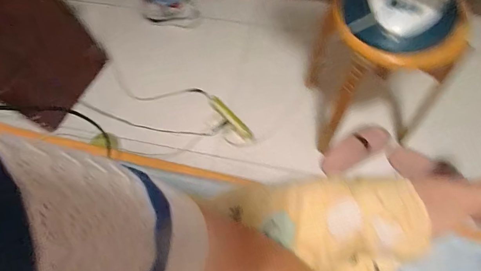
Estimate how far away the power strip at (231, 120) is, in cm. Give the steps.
Opposite edges: (209, 96), (252, 140)
Actual size ≈ 21.8 cm
Size in the image = √((252 - 209)² + (140 - 96)²) = 62 px
Focal length ≈ 290 px
Depth = focal length × actual size / size in the image = 290 × 21.8 / 62 = 102.0 cm
